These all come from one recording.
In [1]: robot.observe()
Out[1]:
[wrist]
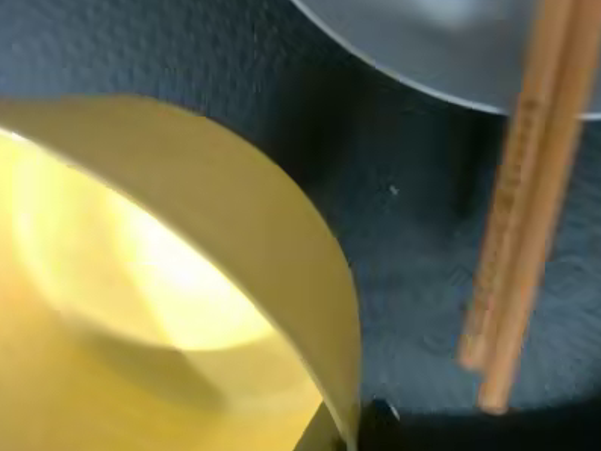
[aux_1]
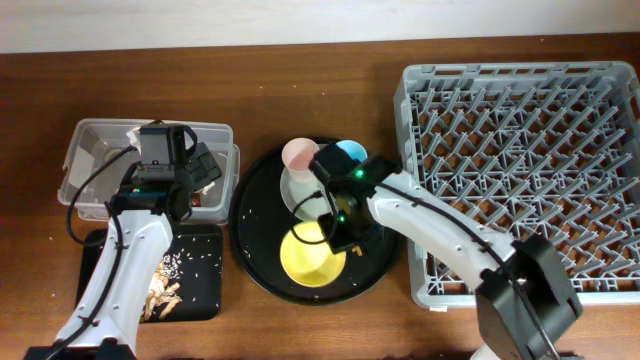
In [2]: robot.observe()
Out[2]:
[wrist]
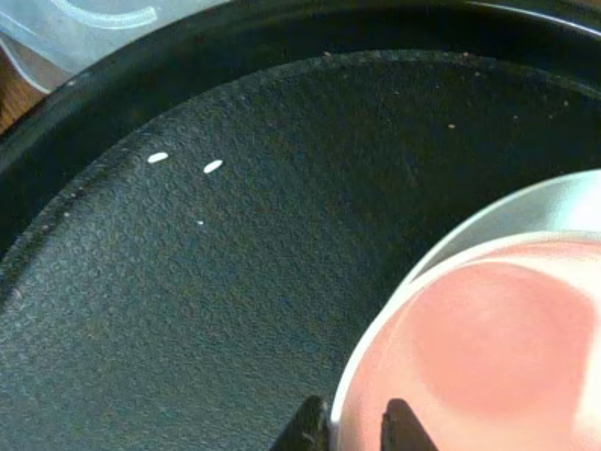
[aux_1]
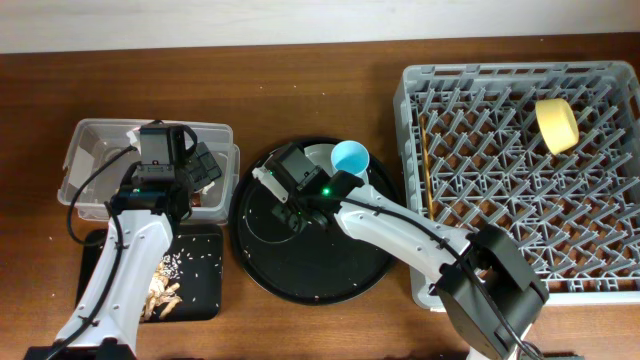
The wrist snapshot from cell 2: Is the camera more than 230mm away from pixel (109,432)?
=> No.
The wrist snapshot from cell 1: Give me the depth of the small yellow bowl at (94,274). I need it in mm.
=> Around 138mm.
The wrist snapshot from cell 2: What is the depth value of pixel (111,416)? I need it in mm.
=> Around 165mm.
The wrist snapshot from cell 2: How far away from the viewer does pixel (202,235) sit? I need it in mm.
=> Around 170mm.
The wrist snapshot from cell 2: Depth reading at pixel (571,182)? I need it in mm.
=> Around 143mm.
